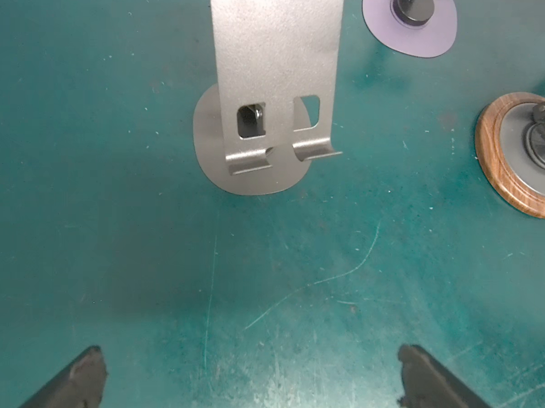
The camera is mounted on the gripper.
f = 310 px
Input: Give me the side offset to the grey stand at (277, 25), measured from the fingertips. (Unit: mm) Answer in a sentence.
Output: Measured left/right from the fingertips, the grey stand at (277, 25) sits 12 mm to the right.
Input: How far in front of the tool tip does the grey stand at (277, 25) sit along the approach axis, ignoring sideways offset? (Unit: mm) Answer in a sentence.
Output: Only counting the approach direction, the grey stand at (277, 25) is forward of the fingertip plane by 85 mm.
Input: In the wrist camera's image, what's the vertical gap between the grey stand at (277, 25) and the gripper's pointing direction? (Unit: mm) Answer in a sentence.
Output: Viewed through the wrist-mounted camera, the grey stand at (277, 25) is displaced vertically from the gripper's boresight by 89 mm up.
